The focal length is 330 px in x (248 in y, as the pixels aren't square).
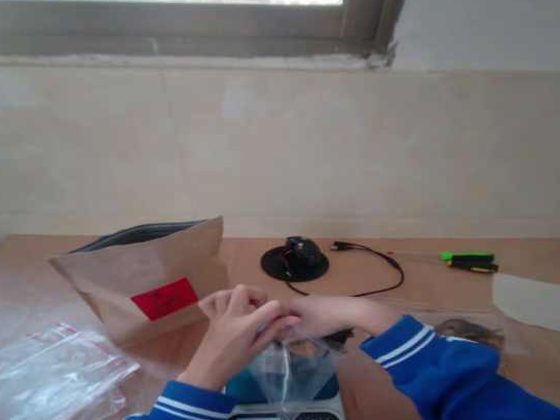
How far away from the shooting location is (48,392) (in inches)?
12.80

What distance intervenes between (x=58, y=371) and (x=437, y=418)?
41.8cm

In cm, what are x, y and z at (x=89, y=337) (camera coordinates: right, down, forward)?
(-25.4, 22.6, 39.8)

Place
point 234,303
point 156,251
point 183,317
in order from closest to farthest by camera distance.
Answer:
point 234,303 → point 156,251 → point 183,317

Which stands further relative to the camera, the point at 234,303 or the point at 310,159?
the point at 310,159

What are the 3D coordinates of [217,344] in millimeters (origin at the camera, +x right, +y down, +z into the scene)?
(-59, 167, 281)

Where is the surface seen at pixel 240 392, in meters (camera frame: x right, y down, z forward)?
(-0.043, 0.263, 0.311)

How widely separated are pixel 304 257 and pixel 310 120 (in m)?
0.291

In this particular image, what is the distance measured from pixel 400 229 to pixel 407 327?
463mm

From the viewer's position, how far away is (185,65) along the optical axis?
0.500 meters

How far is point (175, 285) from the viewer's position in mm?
360

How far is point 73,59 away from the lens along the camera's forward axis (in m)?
0.496

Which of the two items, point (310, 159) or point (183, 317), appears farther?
point (310, 159)

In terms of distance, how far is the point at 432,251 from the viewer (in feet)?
2.110

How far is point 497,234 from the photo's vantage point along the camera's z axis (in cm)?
67.9

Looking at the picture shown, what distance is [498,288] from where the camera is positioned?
527 mm

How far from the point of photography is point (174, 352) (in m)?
0.400

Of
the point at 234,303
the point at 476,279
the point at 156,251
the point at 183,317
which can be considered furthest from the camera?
the point at 476,279

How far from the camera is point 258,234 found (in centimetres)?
68.3

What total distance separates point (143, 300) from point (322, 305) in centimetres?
20.1

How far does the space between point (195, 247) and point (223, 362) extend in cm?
16.2

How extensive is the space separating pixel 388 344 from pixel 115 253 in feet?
0.880

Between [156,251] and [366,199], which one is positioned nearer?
[156,251]
